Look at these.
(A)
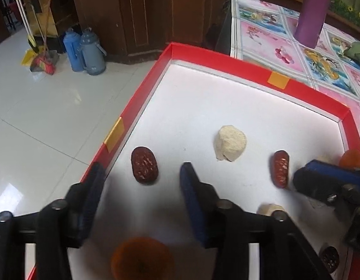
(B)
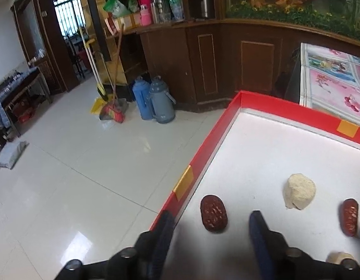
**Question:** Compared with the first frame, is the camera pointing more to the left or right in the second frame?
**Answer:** left

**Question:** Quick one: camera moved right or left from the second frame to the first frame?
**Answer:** right

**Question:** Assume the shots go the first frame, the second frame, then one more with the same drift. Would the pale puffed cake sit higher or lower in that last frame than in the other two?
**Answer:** lower

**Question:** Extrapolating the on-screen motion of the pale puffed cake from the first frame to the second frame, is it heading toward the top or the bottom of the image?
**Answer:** the bottom

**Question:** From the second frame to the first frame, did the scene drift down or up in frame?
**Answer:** up

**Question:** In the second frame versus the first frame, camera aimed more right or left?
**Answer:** left

